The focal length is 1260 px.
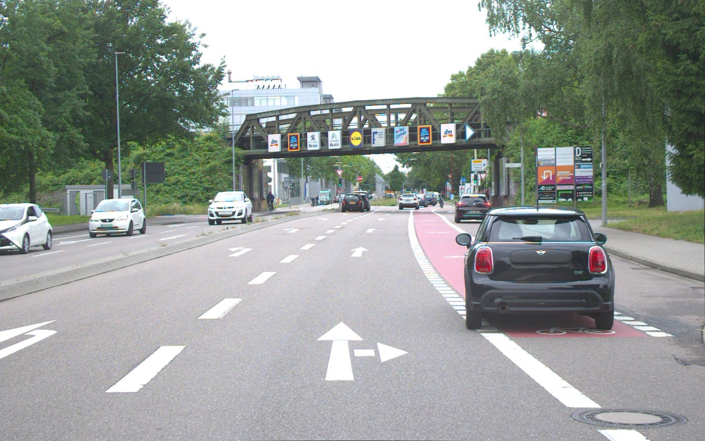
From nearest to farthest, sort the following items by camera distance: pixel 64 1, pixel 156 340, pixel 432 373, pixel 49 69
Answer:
pixel 432 373
pixel 156 340
pixel 49 69
pixel 64 1

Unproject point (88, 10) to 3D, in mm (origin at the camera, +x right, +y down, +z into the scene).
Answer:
(-14897, -11627, 71632)

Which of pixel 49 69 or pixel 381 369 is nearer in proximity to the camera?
pixel 381 369

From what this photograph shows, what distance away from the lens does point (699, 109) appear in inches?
1419

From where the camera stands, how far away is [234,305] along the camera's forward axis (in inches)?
679

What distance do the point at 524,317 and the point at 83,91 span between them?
2382 inches

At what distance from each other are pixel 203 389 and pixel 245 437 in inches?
75.8

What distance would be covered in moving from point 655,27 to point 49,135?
35126 millimetres

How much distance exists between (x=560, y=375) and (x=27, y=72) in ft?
183

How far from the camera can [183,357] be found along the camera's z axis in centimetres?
1185

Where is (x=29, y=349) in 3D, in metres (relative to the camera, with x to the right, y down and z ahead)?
(-3.16, 1.31, 12.42)

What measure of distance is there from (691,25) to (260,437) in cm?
3032

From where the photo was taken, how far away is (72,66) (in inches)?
2797

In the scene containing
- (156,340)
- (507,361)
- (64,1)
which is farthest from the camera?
(64,1)

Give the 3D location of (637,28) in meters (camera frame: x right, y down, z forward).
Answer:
(9.37, -6.07, 41.08)

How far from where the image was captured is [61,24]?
6379 cm

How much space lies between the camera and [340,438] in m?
8.09

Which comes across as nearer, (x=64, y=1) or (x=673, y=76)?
(x=673, y=76)

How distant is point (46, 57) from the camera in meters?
71.7

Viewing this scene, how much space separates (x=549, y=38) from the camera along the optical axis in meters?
63.6

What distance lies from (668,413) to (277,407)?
2.81m

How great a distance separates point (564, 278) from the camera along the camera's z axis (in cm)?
1351

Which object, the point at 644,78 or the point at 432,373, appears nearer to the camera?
the point at 432,373
